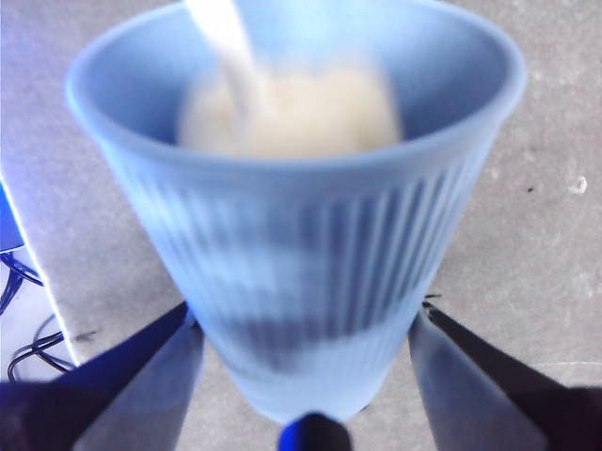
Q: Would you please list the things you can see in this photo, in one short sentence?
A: I can see a ribbed blue cup with a pale item and a white stick-like object inside, dark gripper fingers, a grey surface, some dark cables and a bit of something blue at the left edge.
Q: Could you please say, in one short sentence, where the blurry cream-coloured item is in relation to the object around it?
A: The cream-coloured item is inside the blue cup.
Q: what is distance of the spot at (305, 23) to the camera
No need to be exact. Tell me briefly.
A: It's roughly 108 millimeters from the lens.
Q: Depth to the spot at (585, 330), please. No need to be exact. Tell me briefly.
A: The camera is 334 millimeters from the spot at (585, 330).
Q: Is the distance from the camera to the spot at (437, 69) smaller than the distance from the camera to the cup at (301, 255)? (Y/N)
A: N
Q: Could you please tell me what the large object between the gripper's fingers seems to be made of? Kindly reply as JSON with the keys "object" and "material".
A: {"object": "cup", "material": "plastic"}
